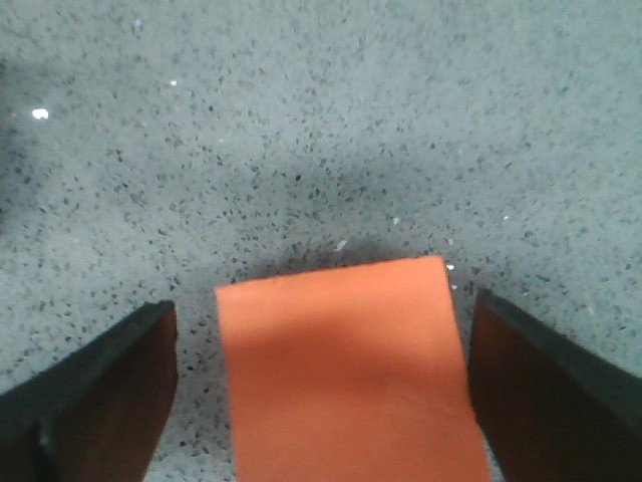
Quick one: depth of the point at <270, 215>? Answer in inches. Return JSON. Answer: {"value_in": 7.5}
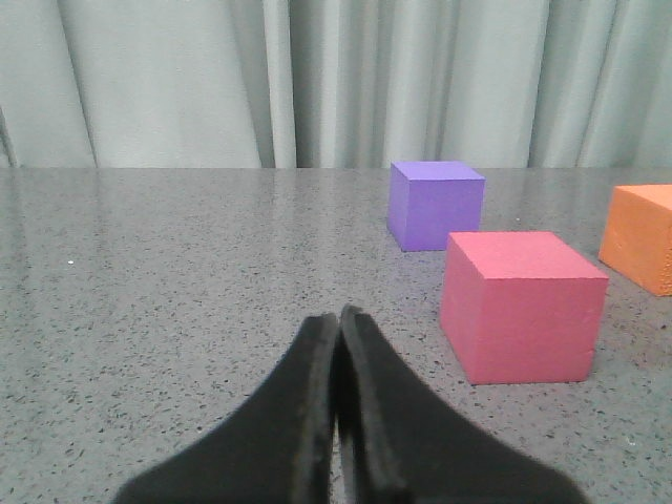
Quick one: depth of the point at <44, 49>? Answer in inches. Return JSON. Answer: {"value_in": 22.6}
